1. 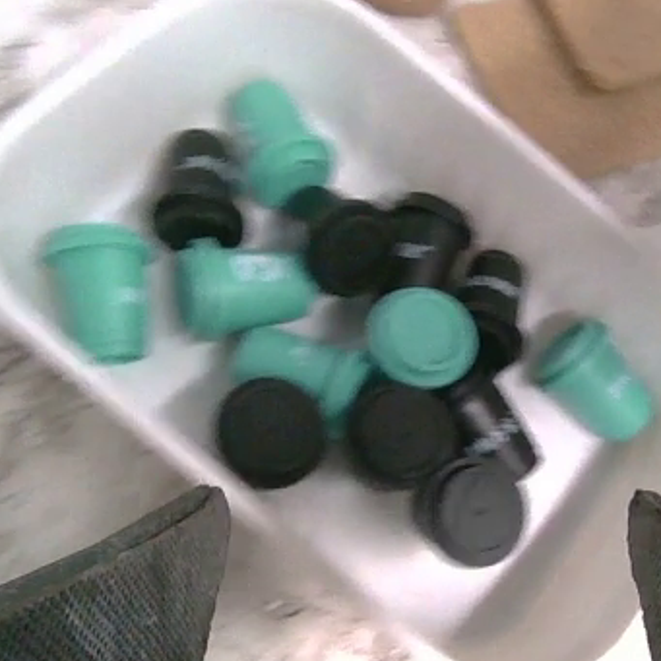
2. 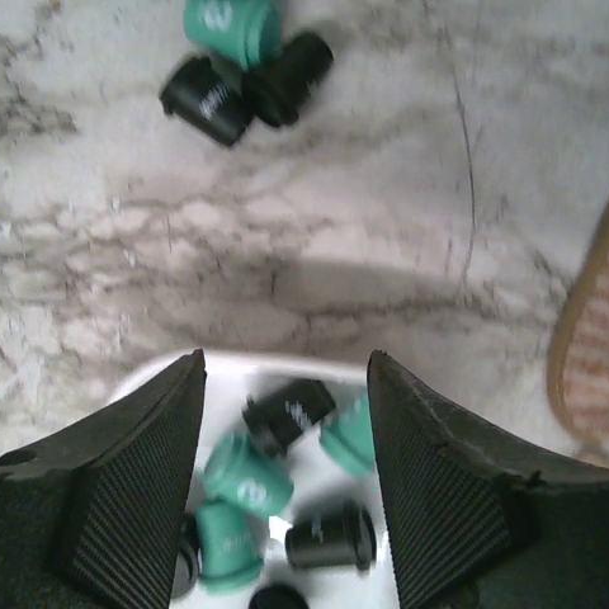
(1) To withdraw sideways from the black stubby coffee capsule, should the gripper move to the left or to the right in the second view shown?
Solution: right
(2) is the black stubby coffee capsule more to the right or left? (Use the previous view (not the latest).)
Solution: left
